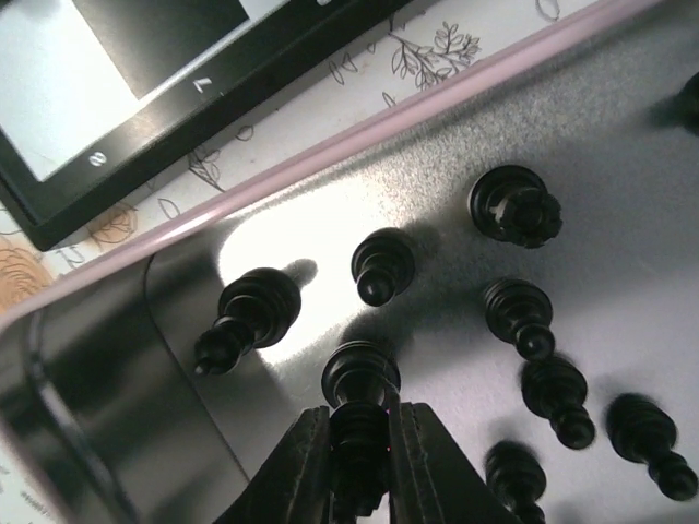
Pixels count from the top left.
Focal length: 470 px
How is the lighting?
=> Uneven, with a bright glare patch
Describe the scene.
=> Several black chess pieces are scattered on a shiny grey surface, with a dark gripper reaching in from the bottom edge around one of them. At the upper left, part of a board with a black border and pale numbers lies on a cloth or paper with a floral pattern.
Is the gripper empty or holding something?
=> It has a dark chess piece between its fingers.
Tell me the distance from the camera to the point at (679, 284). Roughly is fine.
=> The depth is 11 cm.
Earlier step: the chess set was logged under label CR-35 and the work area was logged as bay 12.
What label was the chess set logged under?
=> CR-35
